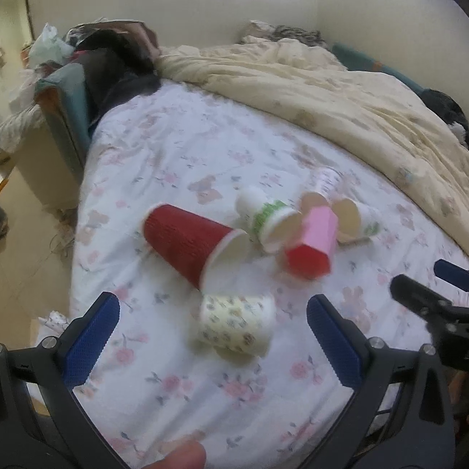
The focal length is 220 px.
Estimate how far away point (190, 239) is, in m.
0.240
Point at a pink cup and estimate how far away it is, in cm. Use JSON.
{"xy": [310, 254], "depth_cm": 25.9}
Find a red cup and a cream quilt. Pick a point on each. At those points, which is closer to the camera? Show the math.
Red cup: pixel (204, 249), depth ≈ 22.5 cm
Cream quilt: pixel (368, 113), depth ≈ 48.2 cm
Comparison: 22.5 < 48.2
Closer to the camera: red cup
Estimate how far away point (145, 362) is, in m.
0.205
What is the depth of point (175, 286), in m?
0.275
